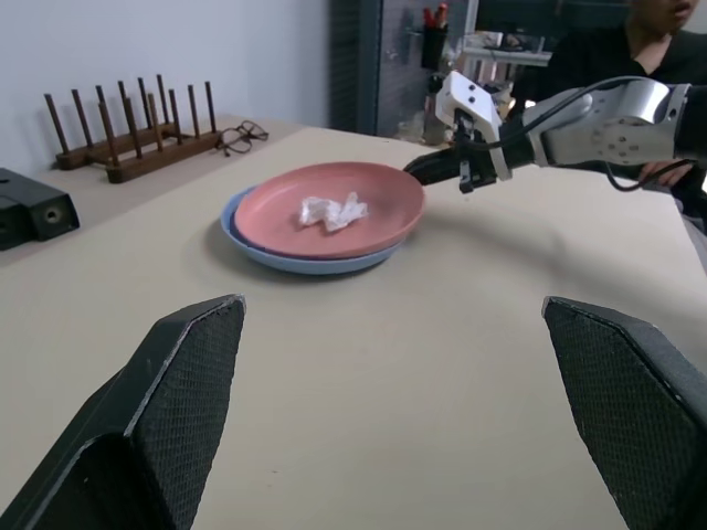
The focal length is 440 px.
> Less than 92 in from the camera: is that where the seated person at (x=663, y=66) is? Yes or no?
Yes.
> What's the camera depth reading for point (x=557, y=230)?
Approx. 18.7 in.
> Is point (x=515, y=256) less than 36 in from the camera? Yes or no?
Yes.
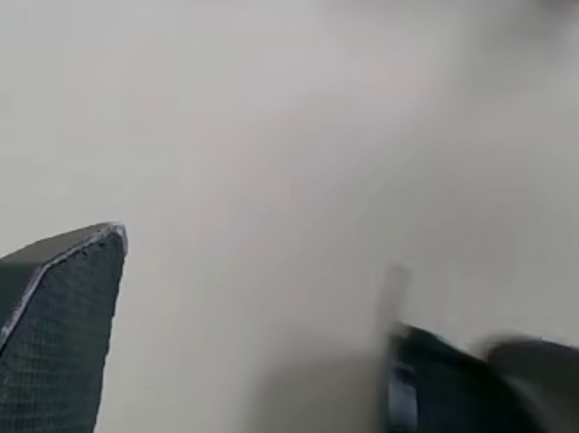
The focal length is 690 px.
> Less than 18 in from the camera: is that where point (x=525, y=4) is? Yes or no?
Yes.
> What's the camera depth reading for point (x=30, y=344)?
Approx. 2.8 in.
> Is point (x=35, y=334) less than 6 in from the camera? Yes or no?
Yes.
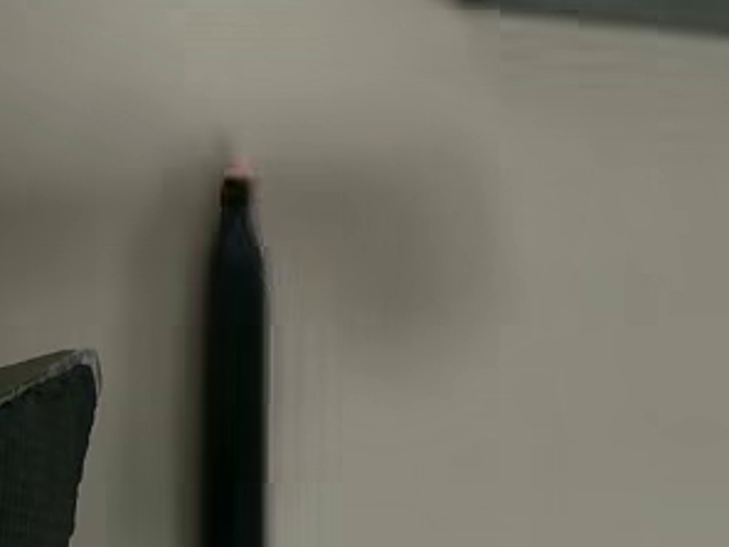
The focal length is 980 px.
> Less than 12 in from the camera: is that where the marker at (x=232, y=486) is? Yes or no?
Yes.
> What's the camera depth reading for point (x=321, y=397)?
Approx. 5.7 in.
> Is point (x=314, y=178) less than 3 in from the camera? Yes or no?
No.
